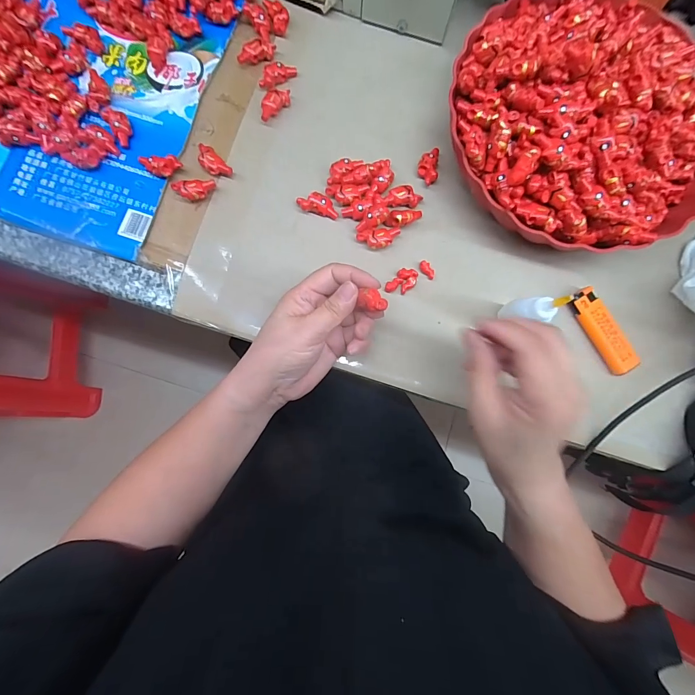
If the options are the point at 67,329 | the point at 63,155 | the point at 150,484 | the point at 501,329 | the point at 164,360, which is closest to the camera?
the point at 501,329

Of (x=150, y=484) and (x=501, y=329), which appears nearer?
(x=501, y=329)

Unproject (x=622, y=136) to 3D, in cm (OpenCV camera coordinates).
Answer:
(21.3, -16.3, 26.8)

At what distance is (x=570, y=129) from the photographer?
0.849ft

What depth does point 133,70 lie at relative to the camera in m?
0.337

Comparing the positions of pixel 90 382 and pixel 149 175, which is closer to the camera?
pixel 149 175

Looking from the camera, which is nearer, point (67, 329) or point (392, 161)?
point (392, 161)

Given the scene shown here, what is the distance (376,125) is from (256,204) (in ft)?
0.473

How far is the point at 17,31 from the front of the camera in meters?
0.312

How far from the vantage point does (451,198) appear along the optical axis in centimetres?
33.2

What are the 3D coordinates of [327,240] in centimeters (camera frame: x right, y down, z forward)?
(-1.9, -9.9, 32.3)

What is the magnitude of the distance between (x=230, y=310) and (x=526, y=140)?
0.282m

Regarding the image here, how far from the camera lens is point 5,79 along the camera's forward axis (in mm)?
308

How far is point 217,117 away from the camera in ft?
1.104

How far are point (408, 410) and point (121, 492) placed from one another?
31.4cm

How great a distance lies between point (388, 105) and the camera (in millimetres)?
347

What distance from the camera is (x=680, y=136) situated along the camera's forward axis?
0.882 ft

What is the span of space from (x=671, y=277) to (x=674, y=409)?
12.4cm

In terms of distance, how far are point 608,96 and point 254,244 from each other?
0.978 ft

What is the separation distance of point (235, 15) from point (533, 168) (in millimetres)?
326

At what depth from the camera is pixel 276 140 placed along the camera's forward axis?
33.5 centimetres

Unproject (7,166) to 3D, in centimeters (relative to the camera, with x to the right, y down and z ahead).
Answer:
(-31.4, -16.7, 32.1)

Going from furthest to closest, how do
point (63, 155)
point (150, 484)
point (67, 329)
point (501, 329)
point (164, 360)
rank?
point (164, 360)
point (67, 329)
point (63, 155)
point (150, 484)
point (501, 329)
